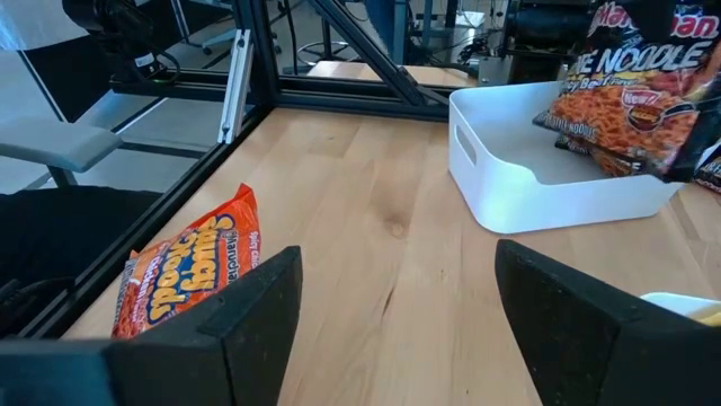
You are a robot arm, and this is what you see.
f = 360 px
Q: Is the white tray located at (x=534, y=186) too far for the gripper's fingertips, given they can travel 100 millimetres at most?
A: yes
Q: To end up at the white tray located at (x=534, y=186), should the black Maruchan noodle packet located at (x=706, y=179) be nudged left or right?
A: left
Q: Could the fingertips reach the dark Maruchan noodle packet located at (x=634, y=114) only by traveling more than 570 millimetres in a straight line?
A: no
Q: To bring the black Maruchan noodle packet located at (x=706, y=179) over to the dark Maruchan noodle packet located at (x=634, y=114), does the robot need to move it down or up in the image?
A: up
